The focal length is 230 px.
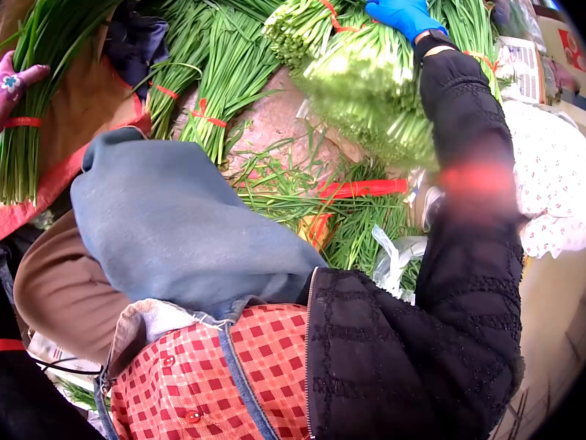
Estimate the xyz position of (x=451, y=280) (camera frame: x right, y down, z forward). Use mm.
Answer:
(109, 43, 122)

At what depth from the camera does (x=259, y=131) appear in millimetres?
517

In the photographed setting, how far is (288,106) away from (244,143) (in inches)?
5.81

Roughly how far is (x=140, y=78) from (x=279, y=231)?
1.266ft

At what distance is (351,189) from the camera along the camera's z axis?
0.656 m

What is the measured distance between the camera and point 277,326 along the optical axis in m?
0.169

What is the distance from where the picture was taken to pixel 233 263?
187 mm

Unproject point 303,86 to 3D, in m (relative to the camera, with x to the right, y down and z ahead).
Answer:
(0.030, -0.316, 0.467)

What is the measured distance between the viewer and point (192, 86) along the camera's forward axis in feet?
1.325

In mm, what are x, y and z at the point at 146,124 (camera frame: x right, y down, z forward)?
(-243, -157, 291)

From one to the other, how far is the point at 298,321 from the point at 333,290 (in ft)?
0.124

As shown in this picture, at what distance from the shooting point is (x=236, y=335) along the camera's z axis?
0.164 metres

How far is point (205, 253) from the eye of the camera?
169 mm

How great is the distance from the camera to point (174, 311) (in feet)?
0.504

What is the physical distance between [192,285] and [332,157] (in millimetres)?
540

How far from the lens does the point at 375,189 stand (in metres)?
0.694

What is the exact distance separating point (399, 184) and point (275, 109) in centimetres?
48.9
